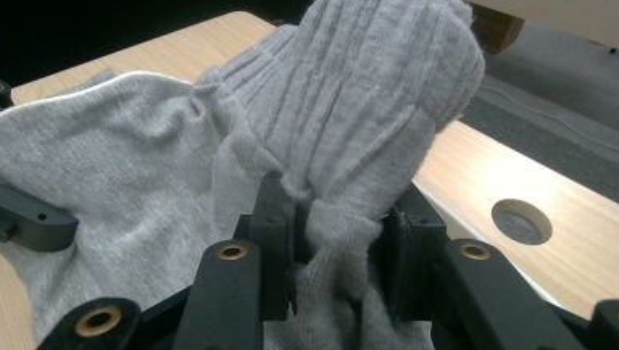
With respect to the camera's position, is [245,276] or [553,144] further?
[553,144]

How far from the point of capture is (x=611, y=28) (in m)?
1.262

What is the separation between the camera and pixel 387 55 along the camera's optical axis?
0.264ft

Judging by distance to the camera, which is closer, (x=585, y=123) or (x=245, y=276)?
(x=245, y=276)

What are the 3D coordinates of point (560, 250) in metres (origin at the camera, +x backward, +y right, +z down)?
(-0.300, 0.211, 0.064)

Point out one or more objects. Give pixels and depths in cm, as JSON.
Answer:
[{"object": "desk", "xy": [524, 220], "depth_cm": 33.0}]

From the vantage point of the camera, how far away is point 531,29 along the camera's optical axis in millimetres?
2071

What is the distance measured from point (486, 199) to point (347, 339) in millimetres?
296

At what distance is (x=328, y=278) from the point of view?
8.3cm

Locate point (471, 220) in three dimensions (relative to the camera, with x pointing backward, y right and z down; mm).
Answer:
(-318, 145, 40)

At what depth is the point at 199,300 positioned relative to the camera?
0.182ft

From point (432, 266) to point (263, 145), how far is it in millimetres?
55

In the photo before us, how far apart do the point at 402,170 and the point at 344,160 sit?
1.4cm

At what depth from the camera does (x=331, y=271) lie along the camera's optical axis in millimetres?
83

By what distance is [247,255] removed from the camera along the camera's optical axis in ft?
0.223

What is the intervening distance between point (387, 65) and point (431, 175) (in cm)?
29.5

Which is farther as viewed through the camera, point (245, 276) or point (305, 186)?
point (305, 186)

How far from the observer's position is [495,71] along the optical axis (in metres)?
1.781
